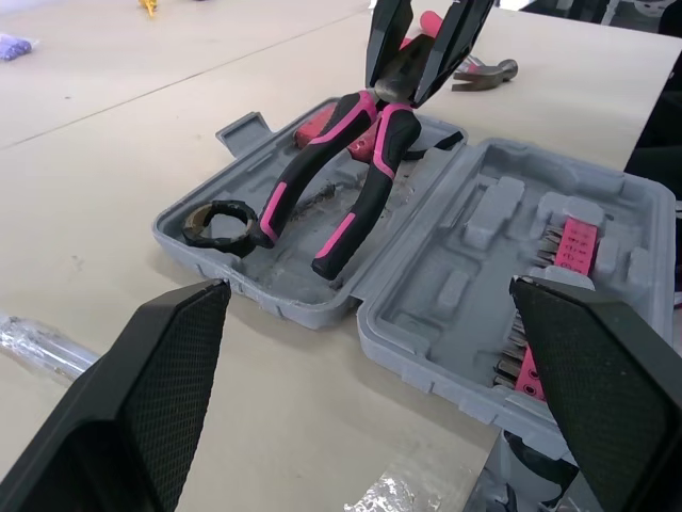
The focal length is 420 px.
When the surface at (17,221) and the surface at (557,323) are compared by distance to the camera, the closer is the surface at (557,323).
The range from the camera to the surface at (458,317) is 18 cm.
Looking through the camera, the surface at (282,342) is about 18 cm away.
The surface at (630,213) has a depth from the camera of 24 cm.
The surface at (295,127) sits 29 cm from the camera.
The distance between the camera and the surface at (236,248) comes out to 22 cm.
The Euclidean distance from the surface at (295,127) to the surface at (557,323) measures 25 cm.
